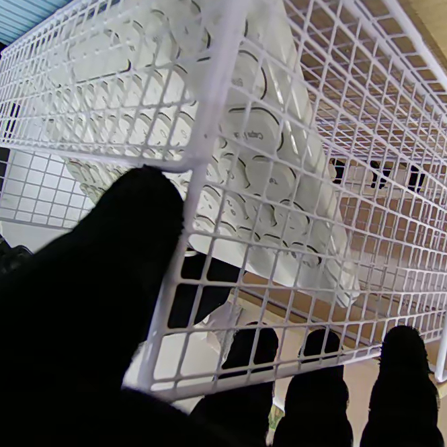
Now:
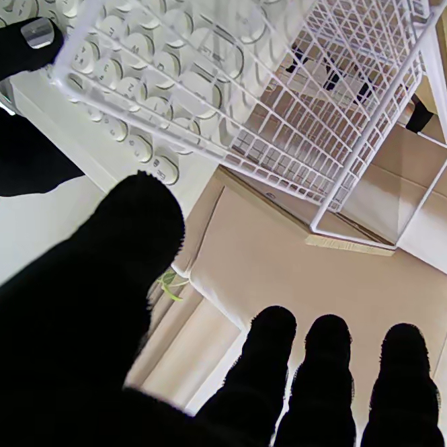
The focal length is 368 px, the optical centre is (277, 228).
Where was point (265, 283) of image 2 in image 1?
hidden
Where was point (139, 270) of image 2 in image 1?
on the gripper
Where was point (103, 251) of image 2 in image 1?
on the gripper
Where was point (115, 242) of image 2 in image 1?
on the gripper
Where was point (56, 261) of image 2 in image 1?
on the gripper
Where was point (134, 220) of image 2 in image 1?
on the gripper
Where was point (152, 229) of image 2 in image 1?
on the gripper
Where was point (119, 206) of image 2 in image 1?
on the gripper
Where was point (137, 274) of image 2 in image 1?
on the gripper
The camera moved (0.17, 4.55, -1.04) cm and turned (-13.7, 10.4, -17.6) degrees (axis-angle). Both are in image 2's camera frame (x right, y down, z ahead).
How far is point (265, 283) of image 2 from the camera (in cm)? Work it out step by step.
In image 1: hidden, so can't triangulate
Depth by eye ≈ 50.6 cm
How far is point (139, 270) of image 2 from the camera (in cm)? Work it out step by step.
In image 1: it moves with the camera, so can't triangulate
Depth by eye ≈ 6.6 cm
